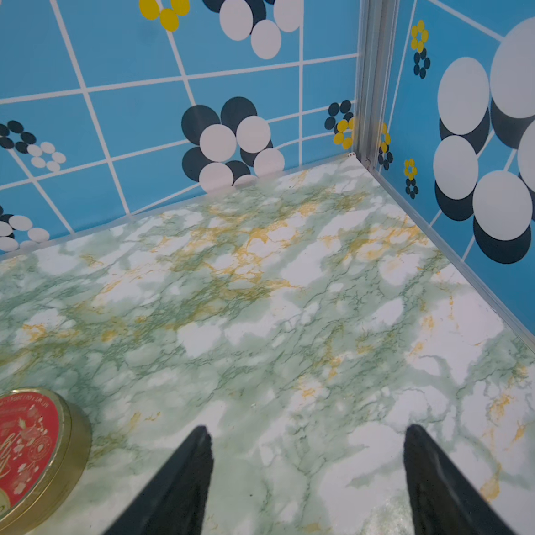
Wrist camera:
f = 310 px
round red-lidded tin in view: true
